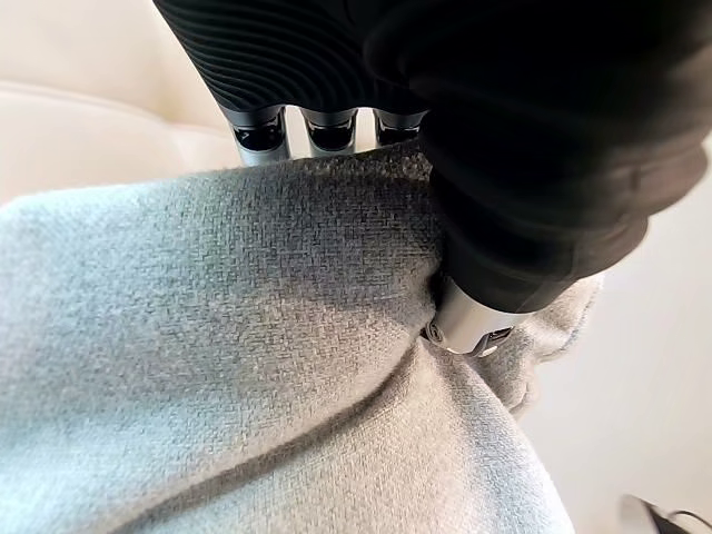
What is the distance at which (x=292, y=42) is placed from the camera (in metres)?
0.061

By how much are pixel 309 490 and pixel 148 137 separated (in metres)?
0.478

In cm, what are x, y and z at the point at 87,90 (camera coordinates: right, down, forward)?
(-28.1, -19.9, 35.2)

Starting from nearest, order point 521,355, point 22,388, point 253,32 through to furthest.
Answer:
point 253,32, point 22,388, point 521,355

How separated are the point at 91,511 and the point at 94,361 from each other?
0.110 ft

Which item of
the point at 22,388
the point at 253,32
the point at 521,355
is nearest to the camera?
the point at 253,32

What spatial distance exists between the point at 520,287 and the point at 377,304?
0.091 ft

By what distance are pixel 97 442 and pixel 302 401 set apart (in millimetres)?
48

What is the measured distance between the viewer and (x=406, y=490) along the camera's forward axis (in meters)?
0.087

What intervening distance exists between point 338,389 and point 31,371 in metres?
0.071

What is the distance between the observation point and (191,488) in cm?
8.2

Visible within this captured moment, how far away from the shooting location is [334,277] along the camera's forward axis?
0.231 feet

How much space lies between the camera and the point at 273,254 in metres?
0.071

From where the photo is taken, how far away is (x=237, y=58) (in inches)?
2.68

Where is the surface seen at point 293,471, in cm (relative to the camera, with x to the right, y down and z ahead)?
(-1.7, 4.3, 8.1)

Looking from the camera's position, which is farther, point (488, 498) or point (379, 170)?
point (488, 498)

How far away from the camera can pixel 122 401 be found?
0.261ft

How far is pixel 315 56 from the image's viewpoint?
64 millimetres

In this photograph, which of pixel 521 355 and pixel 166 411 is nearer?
pixel 166 411

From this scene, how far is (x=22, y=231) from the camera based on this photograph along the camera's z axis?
0.076 metres

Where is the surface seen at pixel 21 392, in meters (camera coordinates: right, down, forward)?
(-0.080, 0.025, 0.081)

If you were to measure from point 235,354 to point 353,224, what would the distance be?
0.125 feet

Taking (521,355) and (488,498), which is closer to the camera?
(488,498)
